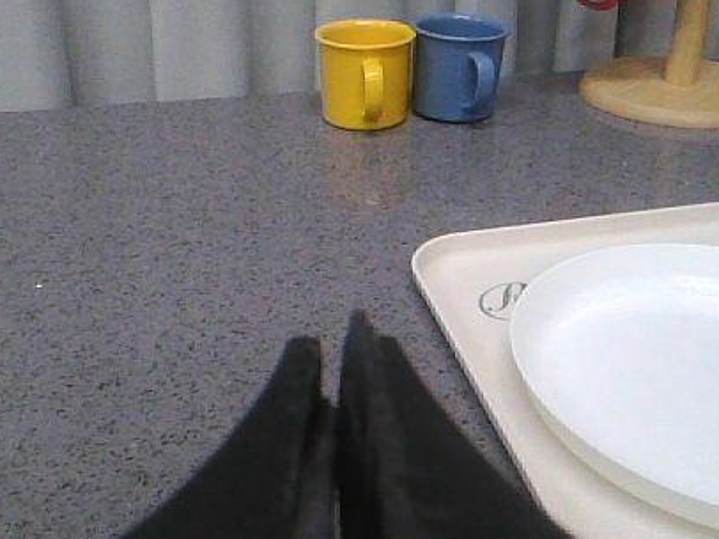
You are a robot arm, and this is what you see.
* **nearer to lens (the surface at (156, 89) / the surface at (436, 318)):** surface at (436, 318)
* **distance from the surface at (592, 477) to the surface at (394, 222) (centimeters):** 22.5
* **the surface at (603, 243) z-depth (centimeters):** 49.5
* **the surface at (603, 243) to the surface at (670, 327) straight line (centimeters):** 8.3
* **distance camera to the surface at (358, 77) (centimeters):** 62.8
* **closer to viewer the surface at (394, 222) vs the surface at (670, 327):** surface at (670, 327)
